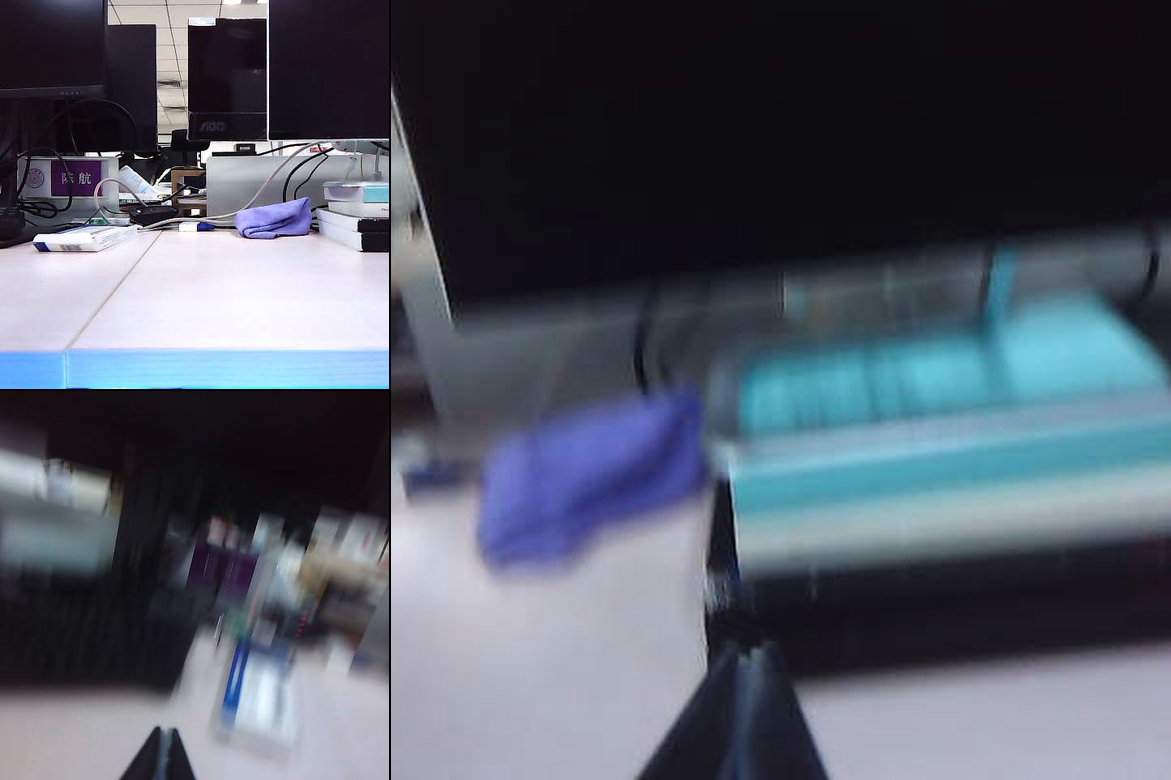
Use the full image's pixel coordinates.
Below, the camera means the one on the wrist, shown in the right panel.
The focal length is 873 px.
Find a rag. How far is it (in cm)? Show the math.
Pixel: (584, 473)
Endpoints: (565, 416), (611, 529)
Size in the image = sqrt((611 - 565)^2 + (529 - 416)^2) = 122 px
Physical size: about 9.0 cm
Distance from the camera = focal length * physical size / size in the image = 873 * 9.0 / 122 = 64.4 cm
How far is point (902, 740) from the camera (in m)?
0.411
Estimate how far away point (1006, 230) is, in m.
0.473
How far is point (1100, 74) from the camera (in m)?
0.449
